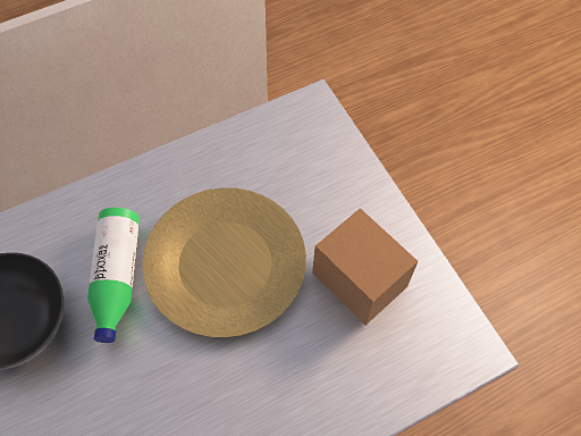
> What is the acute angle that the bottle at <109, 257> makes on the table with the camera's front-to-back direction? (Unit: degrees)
2°
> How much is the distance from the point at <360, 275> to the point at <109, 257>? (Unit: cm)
37 centimetres
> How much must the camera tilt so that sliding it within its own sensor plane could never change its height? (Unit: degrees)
28°
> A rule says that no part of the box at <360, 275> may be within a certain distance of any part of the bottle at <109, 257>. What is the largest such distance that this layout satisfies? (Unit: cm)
27 centimetres
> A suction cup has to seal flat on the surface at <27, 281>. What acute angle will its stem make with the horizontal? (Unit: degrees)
48°
